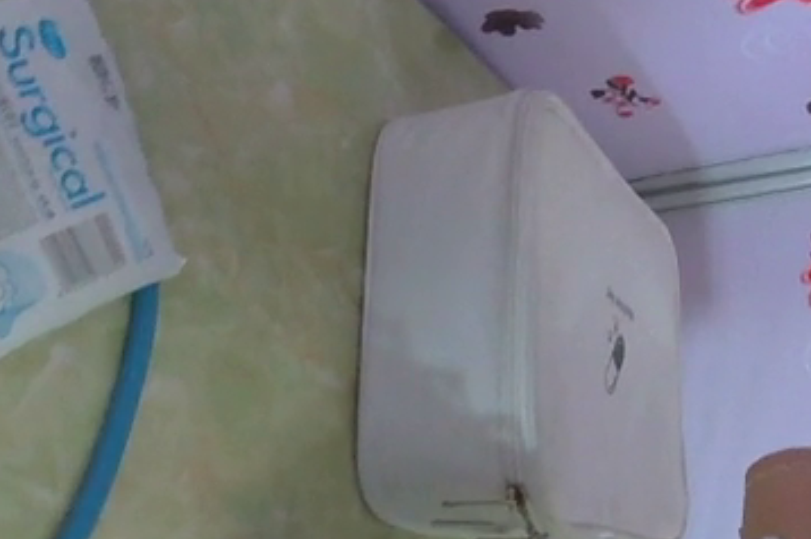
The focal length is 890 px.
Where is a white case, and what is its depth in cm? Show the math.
Position in the image: (519, 322)
Edge pixels: (522, 91), (522, 535)
Apparent span = 535 - 91 = 444 px
True span ≈ 21.2 cm
Distance from the camera = focal length · true span / apparent span = 890 · 21.2 / 444 = 42.5 cm
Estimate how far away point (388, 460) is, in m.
0.413
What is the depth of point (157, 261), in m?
0.310
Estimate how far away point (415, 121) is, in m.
0.462
